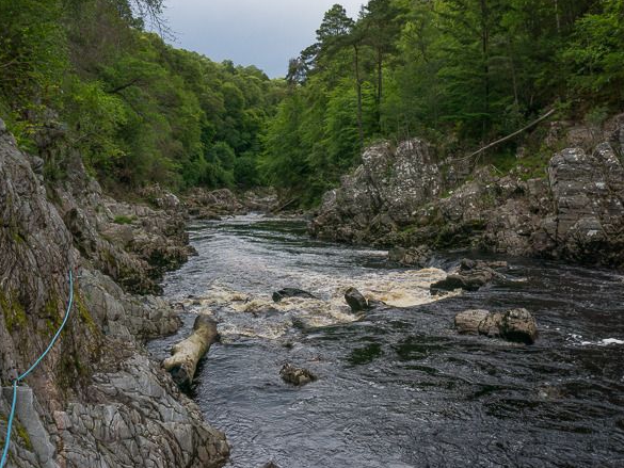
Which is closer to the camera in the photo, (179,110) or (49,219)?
(49,219)

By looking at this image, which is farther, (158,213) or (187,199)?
(187,199)

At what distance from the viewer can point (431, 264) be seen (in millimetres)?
22545

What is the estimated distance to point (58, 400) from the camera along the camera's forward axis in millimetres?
5174

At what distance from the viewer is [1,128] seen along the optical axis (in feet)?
22.6

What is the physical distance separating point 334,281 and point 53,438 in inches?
587

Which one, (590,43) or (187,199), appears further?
(187,199)

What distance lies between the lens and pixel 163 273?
20778 mm

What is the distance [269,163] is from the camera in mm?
53956

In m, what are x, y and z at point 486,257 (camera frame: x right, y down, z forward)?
(8.89, 1.19, 23.07)

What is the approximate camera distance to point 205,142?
73.2 metres

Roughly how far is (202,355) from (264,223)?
99.8ft

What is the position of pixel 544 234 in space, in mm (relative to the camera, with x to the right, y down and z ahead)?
(11374, -3, 22059)

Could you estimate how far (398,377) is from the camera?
33.0 ft

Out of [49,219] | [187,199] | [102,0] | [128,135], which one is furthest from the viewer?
[187,199]

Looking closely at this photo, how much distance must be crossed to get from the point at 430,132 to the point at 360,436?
29.8m

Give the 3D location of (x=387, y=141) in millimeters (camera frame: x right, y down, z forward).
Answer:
(5879, -7184, 35407)

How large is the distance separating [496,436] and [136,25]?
32.7 ft

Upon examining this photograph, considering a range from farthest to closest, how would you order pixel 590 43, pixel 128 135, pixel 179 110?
pixel 179 110 > pixel 128 135 > pixel 590 43

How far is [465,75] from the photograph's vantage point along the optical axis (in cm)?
3238

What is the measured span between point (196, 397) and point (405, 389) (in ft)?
13.9

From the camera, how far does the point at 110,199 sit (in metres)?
28.4

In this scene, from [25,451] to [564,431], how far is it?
7654 mm
